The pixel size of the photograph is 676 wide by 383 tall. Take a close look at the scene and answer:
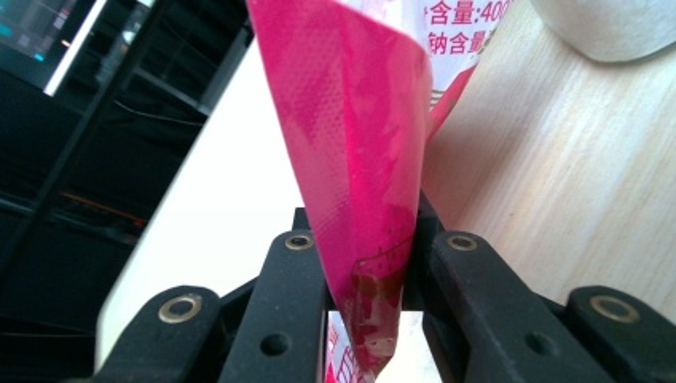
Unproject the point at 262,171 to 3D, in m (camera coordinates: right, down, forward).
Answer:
(-0.067, -0.018, 0.310)

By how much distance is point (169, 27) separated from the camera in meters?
1.51

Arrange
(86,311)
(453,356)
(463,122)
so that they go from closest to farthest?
(453,356) → (463,122) → (86,311)

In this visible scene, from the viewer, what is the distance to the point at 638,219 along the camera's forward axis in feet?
0.35

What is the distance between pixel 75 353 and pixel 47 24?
5.682ft

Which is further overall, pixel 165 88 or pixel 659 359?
pixel 165 88

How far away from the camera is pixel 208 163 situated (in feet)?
1.39

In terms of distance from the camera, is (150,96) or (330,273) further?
(150,96)

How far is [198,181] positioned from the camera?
16.51 inches

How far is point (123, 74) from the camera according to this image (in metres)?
1.25

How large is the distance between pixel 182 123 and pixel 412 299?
179.2cm

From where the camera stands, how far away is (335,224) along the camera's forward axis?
0.06 m

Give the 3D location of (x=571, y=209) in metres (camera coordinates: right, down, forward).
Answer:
(0.084, 0.006, 0.123)

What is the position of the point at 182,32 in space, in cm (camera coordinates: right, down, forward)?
(-69.8, -71.6, 154.8)

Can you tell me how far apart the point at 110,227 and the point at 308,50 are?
5.969 ft

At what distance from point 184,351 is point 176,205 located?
43.6cm

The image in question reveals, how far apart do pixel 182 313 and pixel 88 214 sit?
5.871 ft

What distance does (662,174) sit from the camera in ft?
0.36

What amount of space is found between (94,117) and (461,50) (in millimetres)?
1499

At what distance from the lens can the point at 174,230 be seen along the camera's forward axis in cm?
40.8

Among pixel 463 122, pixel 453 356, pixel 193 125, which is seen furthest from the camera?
pixel 193 125

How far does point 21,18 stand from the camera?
179.2 centimetres

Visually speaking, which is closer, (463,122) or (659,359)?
(659,359)
